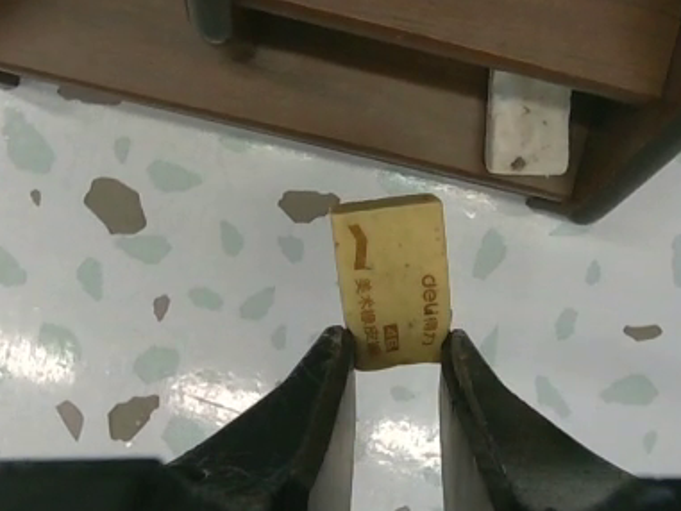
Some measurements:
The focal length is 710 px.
Input: I need to know: is point (x=447, y=295) over 260 millimeters from the camera?
Output: No
Input: I need to know: is point (x=383, y=67) over 100 millimeters from the camera?
Output: Yes
Input: I need to know: is point (x=156, y=347) over 400 millimeters from the camera?
Output: No
